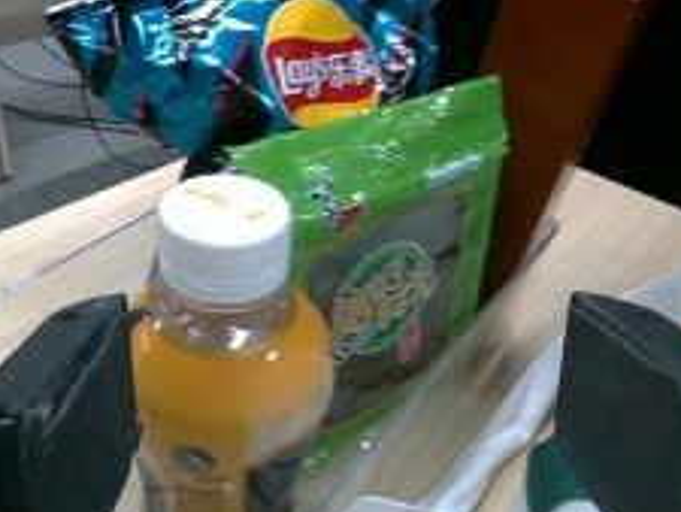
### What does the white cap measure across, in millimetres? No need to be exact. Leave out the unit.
29

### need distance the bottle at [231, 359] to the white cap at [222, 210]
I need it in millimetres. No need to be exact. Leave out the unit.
35

